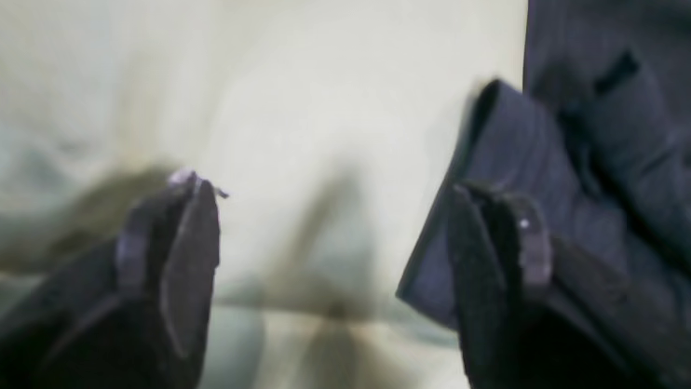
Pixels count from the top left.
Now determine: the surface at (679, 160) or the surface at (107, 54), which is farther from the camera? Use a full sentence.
For the surface at (679, 160) versus the surface at (107, 54), the deeper object is the surface at (679, 160).
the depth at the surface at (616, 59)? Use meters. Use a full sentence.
The range from the camera to the surface at (616, 59) is 0.202 metres.
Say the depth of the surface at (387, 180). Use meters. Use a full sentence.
Seen from the camera, the surface at (387, 180) lies at a depth of 0.167 metres.
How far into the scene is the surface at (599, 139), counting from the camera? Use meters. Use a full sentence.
The z-distance from the camera to the surface at (599, 139) is 0.190 metres.
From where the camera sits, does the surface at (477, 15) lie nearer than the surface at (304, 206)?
no
